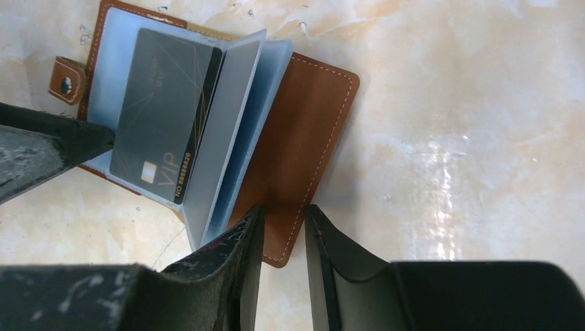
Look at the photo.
- What lateral correction lines the TCP up with the dark grey VIP card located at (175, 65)? Report lengths in inches. A rough figure will do.
- 2 inches left
- If the end effector travels 1.5 inches straight along where it's pointed, does it stop short of the card holder located at (269, 175)?
- no
- Would the dark grey VIP card remain out ahead of the end effector after it moves 1 inch forward?
- yes
